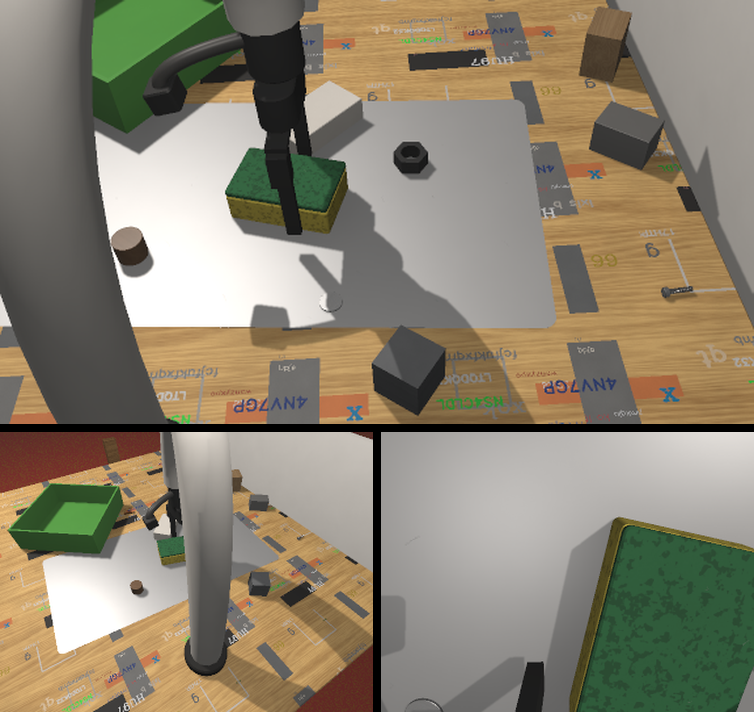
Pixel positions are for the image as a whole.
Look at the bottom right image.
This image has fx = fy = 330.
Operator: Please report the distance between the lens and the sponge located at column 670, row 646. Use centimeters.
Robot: 13.7 centimeters, roughly.
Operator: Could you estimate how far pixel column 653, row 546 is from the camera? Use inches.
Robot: Roughly 5.0 inches from the viewpoint.
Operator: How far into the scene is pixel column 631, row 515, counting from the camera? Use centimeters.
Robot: Estimated at 16.1 centimeters.
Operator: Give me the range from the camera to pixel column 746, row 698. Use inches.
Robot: 7.4 inches, roughly.
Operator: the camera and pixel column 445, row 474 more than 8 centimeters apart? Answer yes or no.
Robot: yes
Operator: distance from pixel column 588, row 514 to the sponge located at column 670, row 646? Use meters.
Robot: Estimated: 0.072 meters.
